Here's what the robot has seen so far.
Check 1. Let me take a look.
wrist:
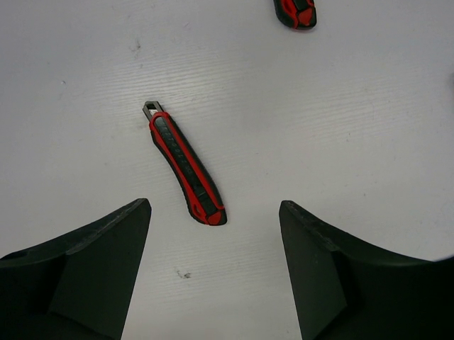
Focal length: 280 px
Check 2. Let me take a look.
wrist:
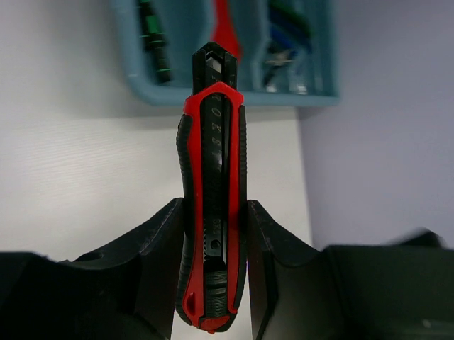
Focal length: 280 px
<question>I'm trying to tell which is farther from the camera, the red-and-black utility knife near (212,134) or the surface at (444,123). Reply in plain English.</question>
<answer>The surface at (444,123) is the more distant one.</answer>
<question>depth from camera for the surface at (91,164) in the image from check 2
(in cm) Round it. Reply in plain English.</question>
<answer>30 cm or so.</answer>
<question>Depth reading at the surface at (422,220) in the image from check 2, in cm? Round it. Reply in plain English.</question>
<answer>Around 58 cm.</answer>
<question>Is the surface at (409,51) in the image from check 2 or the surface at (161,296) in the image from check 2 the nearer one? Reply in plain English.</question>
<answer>It looks like the surface at (161,296) in the image from check 2 is nearer.</answer>
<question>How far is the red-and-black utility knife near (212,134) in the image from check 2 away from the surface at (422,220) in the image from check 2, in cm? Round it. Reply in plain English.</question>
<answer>Best guess: 63 cm.</answer>
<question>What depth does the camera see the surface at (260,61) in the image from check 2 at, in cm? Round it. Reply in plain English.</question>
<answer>About 45 cm from the camera.</answer>
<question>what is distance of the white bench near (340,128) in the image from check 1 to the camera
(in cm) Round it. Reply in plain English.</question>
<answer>It's roughly 32 cm from the lens.</answer>
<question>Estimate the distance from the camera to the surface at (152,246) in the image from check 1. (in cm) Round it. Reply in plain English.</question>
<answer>Depth: 33 cm.</answer>
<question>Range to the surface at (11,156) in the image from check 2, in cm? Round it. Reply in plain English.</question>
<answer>The surface at (11,156) in the image from check 2 sits about 25 cm away.</answer>
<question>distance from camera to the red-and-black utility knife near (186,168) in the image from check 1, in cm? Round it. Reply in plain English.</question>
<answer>The camera is 30 cm from the red-and-black utility knife near (186,168) in the image from check 1.</answer>
